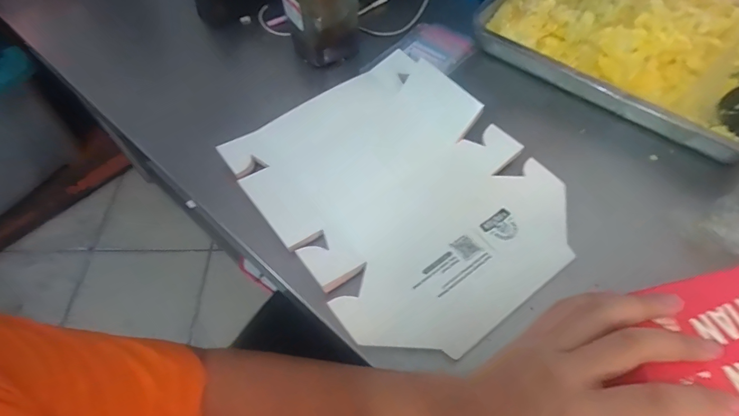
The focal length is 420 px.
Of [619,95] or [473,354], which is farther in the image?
[619,95]

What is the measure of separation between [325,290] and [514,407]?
7.59 inches

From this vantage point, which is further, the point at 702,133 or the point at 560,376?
the point at 702,133

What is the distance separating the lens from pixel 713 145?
0.47m

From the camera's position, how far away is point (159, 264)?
4.275ft

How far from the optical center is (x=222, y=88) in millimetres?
1405

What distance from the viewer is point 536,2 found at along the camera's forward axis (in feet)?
1.87

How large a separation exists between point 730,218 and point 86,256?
154.9 centimetres

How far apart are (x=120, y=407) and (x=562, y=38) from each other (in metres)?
0.64

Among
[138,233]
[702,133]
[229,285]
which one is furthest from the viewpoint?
[138,233]

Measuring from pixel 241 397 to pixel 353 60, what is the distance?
474 millimetres

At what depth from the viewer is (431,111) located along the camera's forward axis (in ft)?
1.69

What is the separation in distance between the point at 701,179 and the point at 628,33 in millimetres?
195

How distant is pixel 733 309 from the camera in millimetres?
279

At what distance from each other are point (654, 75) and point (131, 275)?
139.4cm

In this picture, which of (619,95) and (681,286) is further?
(619,95)

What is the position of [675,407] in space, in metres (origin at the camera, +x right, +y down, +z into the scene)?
(0.174, 0.113, 0.236)

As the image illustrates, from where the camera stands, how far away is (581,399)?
25.0 cm

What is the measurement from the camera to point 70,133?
1320mm

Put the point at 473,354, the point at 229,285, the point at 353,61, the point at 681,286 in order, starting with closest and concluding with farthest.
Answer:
the point at 681,286 < the point at 473,354 < the point at 353,61 < the point at 229,285

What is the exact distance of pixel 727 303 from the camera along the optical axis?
28.3cm

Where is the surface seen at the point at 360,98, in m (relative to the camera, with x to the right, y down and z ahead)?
(-0.011, -0.140, 0.530)

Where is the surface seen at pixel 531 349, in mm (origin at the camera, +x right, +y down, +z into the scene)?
(114, 100, 292)
